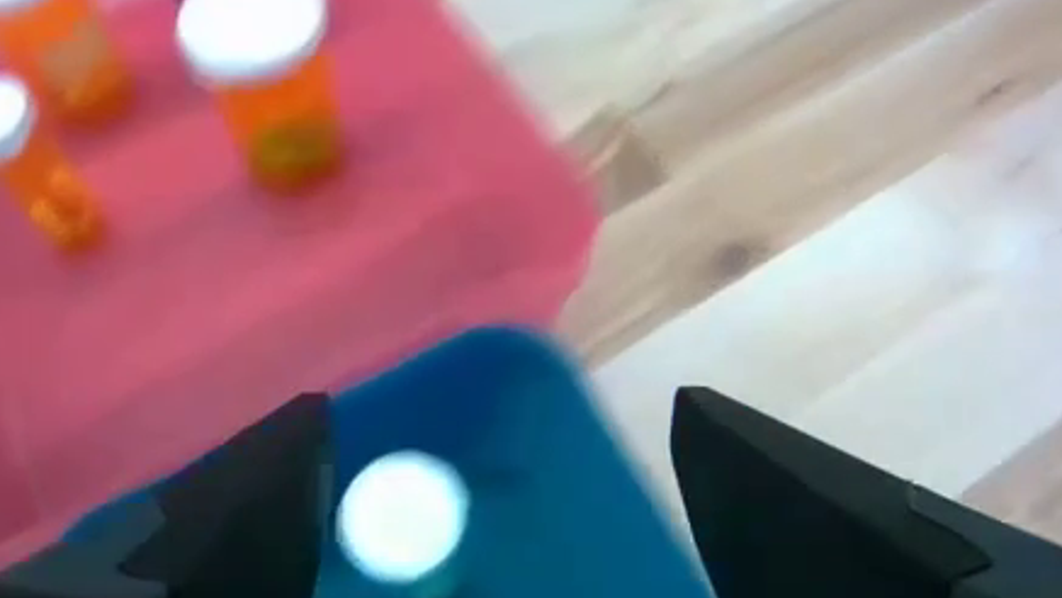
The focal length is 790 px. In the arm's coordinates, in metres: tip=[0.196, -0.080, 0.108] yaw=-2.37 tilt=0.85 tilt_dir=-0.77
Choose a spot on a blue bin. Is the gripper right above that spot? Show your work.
Blue bin: at (404, 518)
Going straight down, the gripper lands at: (480, 575)
Gap right in the picture: about -0.018 m
Gap up in the picture: about 0.002 m
Picture right, in the arm's axes = (cos(yaw), sin(yaw)) = (cos(-2.37), sin(-2.37)) = (-0.717, -0.697)
Picture up, in the arm's axes = (-sin(yaw), cos(yaw)) = (0.697, -0.717)
Move = gap right * picture right + gap up * picture up = -0.018 * (-0.717, -0.697) + 0.002 * (0.697, -0.717) = (0.014, 0.011) m
Goal = tip + move = (0.196, -0.080) + (0.014, 0.011) = (0.210, -0.069) m
Distance to move = sqrt(0.014^2 + 0.011^2) = 0.018 m
Lined up (within 0.02 m)? 0.018 < 0.02, so yes
